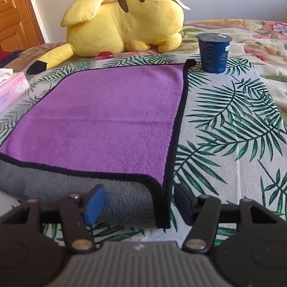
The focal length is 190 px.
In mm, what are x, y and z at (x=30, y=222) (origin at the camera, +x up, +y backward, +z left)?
(-33, -64, 46)

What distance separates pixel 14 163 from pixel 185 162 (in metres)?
0.215

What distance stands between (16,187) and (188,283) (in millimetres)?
216

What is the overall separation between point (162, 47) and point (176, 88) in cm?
29.2

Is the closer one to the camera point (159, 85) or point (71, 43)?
point (159, 85)

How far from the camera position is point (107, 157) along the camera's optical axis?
0.700 feet

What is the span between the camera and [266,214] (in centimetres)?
7.0

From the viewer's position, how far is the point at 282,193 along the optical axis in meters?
0.149

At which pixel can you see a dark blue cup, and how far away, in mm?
[214,52], 300 mm

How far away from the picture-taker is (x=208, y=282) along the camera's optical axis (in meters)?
0.039

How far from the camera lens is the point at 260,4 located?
3.189 feet

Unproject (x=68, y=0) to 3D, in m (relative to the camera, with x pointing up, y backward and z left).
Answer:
(1.269, -1.278, 0.660)

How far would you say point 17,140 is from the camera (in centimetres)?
26.4

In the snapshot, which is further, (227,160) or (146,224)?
(227,160)

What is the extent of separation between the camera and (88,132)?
252 millimetres

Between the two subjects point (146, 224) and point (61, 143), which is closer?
point (146, 224)

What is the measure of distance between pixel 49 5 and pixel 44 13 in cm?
12.0

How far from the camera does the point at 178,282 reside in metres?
0.041
